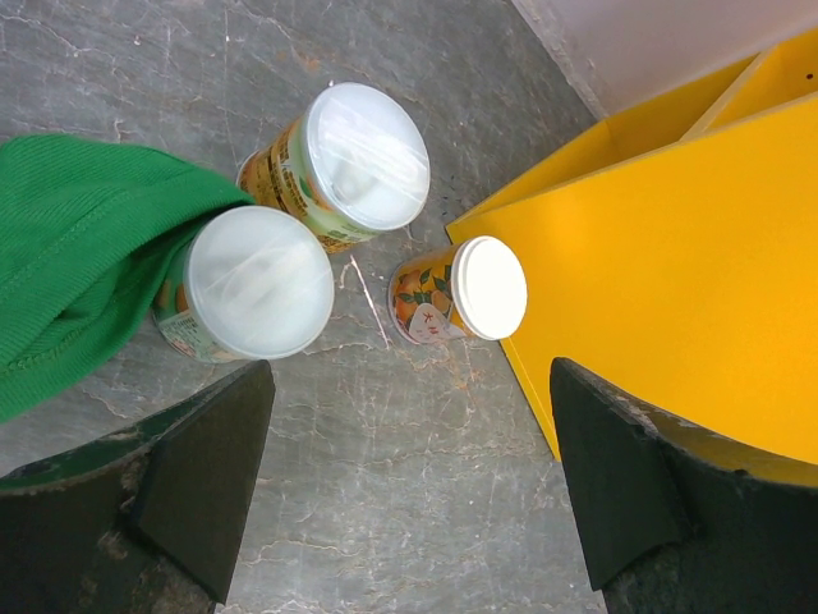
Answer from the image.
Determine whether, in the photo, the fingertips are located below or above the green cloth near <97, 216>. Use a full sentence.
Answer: In the photo, the fingertips are below the green cloth near <97, 216>.
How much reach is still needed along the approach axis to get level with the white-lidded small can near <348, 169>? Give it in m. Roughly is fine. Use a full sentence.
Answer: The white-lidded small can near <348, 169> lies ahead of the gripper tips, along the gripper axis, by 0.12 m.
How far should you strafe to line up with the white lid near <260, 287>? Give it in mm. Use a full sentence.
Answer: Centering the tool tip on the white lid near <260, 287> calls for a sideways translation of 64 mm to the left.
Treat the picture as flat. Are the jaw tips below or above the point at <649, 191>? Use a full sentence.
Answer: In the picture, the jaw tips are below the point at <649, 191>.
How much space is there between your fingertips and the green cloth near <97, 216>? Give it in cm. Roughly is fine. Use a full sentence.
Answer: The separation between the fingertips and the green cloth near <97, 216> measures 15 cm.
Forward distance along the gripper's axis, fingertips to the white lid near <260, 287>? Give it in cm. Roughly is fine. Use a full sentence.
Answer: Along where the gripper points, the separation between its tips and the white lid near <260, 287> is 6 cm.
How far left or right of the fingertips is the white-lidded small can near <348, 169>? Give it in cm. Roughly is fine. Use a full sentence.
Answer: The sideways correction needed to align the end effector with the white-lidded small can near <348, 169> is 3 cm to the left.
